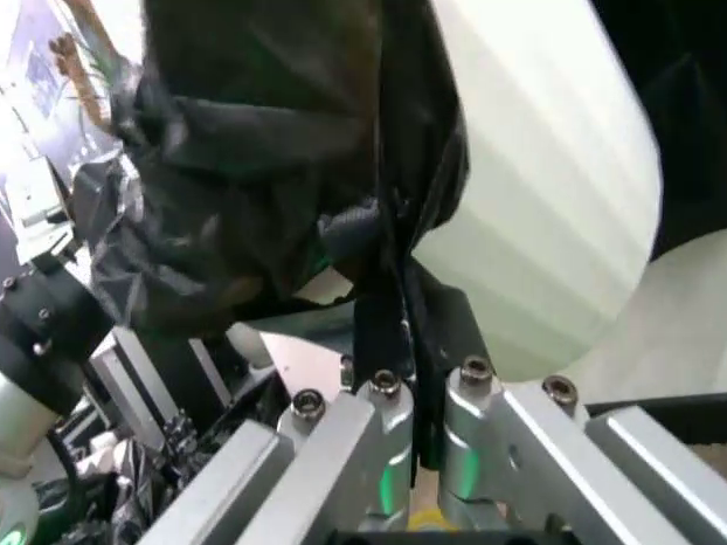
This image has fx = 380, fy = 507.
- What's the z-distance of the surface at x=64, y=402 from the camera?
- 20.8 cm
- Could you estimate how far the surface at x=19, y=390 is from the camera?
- 19.4 cm
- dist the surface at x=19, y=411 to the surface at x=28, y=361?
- 1.9 cm
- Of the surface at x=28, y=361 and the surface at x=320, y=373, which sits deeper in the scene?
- the surface at x=320, y=373
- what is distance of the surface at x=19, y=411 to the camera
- 19.3 cm
